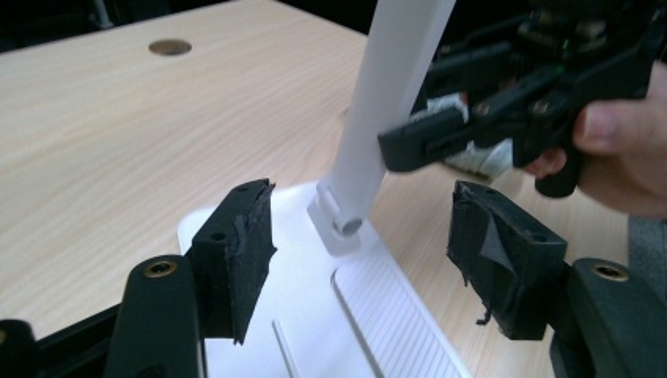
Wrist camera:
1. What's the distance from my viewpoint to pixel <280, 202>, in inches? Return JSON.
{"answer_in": 10.1}
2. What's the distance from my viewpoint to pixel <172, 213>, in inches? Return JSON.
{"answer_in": 9.4}
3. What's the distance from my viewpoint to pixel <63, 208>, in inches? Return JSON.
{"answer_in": 9.0}
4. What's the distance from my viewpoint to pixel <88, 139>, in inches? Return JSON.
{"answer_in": 11.0}
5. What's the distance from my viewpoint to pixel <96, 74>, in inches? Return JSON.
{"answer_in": 13.8}
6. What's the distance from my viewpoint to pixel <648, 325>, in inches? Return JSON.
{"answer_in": 2.1}
